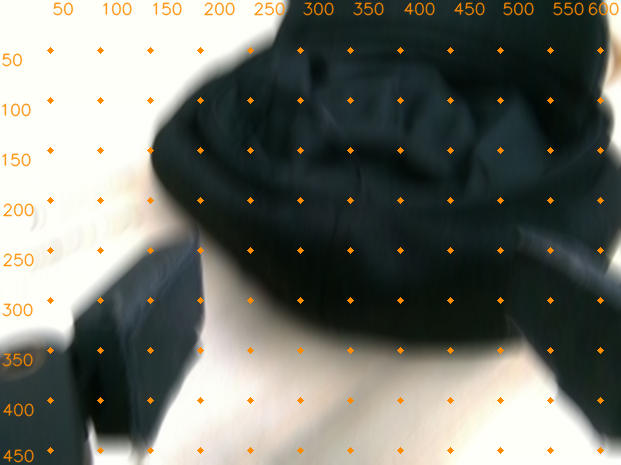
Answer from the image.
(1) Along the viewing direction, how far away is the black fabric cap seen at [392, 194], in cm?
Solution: 14.8
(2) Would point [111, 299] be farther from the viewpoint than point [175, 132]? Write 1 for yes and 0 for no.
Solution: 0
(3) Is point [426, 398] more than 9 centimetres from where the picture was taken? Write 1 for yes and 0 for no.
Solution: 1
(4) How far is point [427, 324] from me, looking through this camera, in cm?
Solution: 15.6
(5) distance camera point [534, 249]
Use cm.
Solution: 8.9
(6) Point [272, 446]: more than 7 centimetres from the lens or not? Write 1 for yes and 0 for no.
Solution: 1
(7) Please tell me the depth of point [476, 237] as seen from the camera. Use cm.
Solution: 14.3
